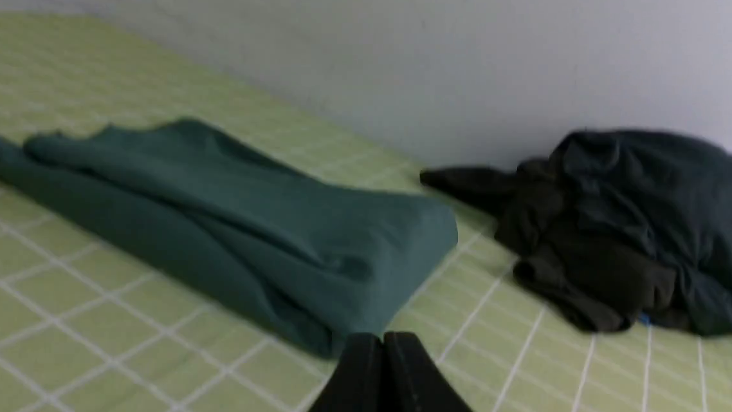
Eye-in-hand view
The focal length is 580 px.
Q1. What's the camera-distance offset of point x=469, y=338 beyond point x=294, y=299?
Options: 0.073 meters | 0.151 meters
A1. 0.073 meters

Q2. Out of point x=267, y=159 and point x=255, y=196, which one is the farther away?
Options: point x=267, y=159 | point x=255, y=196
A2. point x=267, y=159

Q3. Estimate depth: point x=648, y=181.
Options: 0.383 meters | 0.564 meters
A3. 0.564 meters

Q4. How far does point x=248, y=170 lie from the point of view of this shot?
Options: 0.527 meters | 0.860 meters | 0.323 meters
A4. 0.527 meters

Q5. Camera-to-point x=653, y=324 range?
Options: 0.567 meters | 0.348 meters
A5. 0.567 meters

